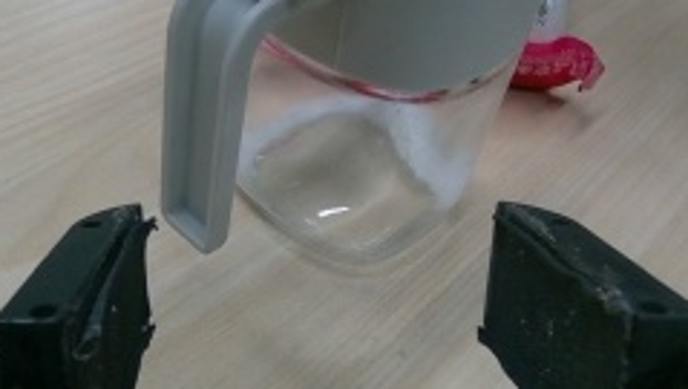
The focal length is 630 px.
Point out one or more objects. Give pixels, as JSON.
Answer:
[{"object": "jar", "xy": [387, 128]}]

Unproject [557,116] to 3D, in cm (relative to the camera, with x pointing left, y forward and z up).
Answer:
(-9.2, 28.6, 3.4)

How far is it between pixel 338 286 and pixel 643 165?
0.489ft

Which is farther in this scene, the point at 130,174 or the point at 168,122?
the point at 130,174

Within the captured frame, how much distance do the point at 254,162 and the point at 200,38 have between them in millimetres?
96

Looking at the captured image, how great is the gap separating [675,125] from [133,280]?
27.7 cm

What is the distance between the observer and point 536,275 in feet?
0.298

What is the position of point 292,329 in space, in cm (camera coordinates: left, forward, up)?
(1.5, 17.9, -3.9)

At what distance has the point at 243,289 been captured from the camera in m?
0.187

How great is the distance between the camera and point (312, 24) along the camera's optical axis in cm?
14.9

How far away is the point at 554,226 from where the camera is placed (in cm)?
9.6

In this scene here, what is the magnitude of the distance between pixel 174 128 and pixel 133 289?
0.070 meters

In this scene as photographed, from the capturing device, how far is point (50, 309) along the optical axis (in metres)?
0.067

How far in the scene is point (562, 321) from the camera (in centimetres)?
8.5

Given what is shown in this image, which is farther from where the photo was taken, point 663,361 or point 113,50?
point 113,50

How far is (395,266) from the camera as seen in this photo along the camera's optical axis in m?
0.205

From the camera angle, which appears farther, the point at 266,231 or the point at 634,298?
the point at 266,231

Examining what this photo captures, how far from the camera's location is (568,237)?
0.092 metres
